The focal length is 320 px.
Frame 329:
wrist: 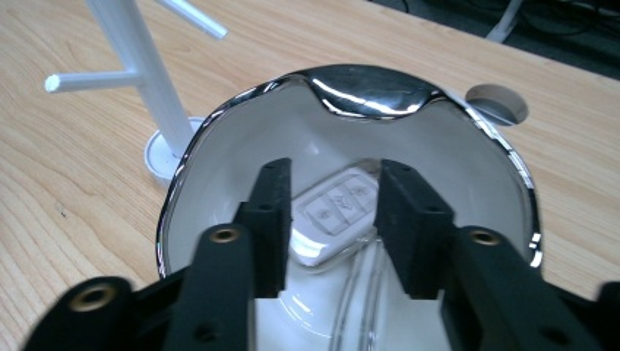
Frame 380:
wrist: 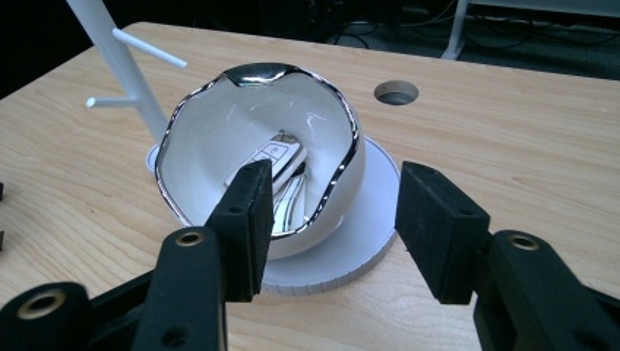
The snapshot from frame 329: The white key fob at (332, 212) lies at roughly 16.1 cm from the camera.
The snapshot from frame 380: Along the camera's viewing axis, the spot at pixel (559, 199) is 24.7 cm out.
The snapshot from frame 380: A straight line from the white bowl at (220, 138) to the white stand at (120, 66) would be 9.2 cm long.
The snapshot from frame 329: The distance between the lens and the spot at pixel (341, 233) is 15.6 cm.
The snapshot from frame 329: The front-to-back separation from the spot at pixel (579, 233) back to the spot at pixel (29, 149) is 5.2 cm.
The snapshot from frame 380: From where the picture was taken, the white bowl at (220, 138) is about 25.6 cm away.
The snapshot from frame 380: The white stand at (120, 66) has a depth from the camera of 24.3 cm.
